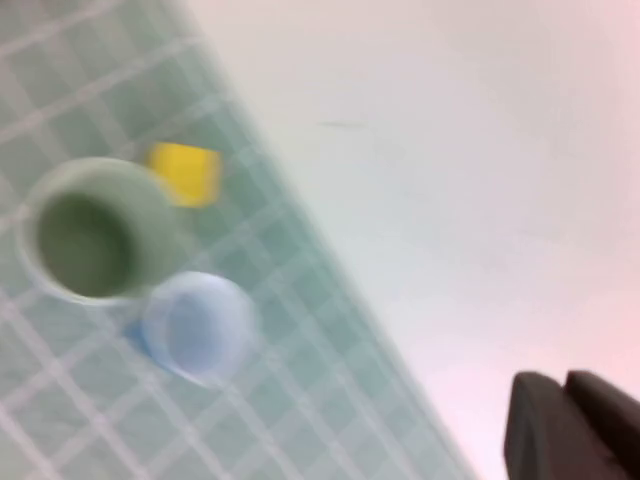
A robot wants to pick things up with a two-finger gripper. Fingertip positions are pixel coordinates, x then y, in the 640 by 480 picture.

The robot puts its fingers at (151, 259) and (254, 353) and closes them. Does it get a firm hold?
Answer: Yes

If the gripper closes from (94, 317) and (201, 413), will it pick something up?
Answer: No

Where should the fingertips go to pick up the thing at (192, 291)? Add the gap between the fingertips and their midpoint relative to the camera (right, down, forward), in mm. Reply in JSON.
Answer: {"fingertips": [[177, 257], [222, 388]], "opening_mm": 83, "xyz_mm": [-66, 45, 358]}

